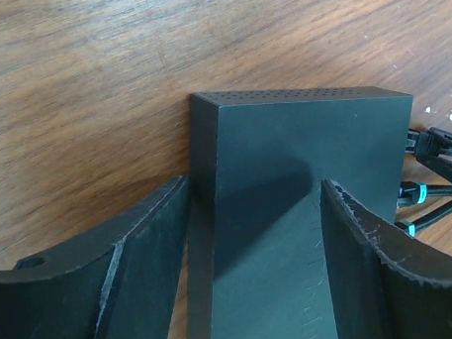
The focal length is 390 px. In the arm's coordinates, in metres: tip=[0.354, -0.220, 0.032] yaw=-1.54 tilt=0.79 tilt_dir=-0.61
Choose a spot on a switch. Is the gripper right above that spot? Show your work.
Switch: pixel (291, 168)
Where the gripper would land: (255, 185)
Error right in the picture ≈ 0.013 m
Error up in the picture ≈ 0.007 m
Picture right, in the arm's axes = (cos(yaw), sin(yaw)) = (cos(-1.54), sin(-1.54)) = (0.031, -1.000)
Picture up, in the arm's axes = (-sin(yaw), cos(yaw)) = (1.000, 0.031)
Move = error right * picture right + error up * picture up = 0.013 * (0.031, -1.000) + 0.007 * (1.000, 0.031) = (0.007, -0.013) m
Target = tip + move = (0.354, -0.220) + (0.007, -0.013) = (0.361, -0.233) m
Length of the move = sqrt(0.007^2 + (-0.013)^2) = 0.015 m
Lined up (within 0.02 m)? 0.015 < 0.02, so yes
